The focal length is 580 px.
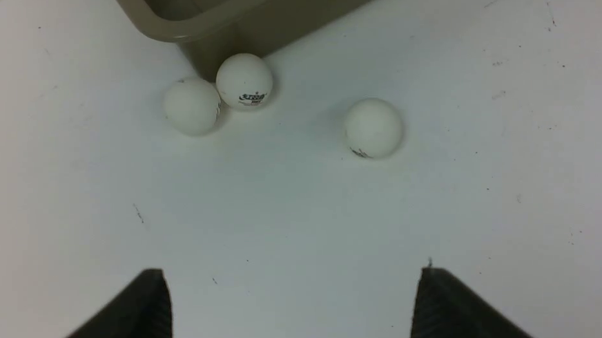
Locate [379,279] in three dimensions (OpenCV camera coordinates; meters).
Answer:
(0.047, 0.067, 0.354)

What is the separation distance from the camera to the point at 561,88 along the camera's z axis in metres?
0.424

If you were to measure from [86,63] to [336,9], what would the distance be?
0.199 meters

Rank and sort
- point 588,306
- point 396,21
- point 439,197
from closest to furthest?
1. point 588,306
2. point 439,197
3. point 396,21

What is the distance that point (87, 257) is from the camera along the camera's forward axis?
367 mm

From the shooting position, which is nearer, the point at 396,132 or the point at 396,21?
the point at 396,132

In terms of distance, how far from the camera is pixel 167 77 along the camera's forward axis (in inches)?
17.34

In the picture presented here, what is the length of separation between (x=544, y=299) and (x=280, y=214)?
0.164m

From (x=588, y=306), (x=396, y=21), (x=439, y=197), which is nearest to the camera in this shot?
(x=588, y=306)

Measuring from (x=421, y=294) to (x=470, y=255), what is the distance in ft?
0.865

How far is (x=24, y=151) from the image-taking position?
411 mm

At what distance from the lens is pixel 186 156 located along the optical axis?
1.324 feet

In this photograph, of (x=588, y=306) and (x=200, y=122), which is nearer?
(x=588, y=306)

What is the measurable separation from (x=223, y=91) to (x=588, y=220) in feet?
0.811

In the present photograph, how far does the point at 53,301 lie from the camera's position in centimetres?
35.3

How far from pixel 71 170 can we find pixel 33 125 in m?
0.053

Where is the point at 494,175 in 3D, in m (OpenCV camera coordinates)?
(0.127, 0.004, 0.389)

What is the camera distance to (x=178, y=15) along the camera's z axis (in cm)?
47.2

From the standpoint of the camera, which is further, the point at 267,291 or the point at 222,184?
the point at 222,184

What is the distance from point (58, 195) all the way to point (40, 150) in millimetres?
43

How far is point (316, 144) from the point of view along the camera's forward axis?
40.5 centimetres

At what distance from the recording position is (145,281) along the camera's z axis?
0.351 ft

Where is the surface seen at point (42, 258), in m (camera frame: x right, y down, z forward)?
(-0.166, 0.057, 0.368)
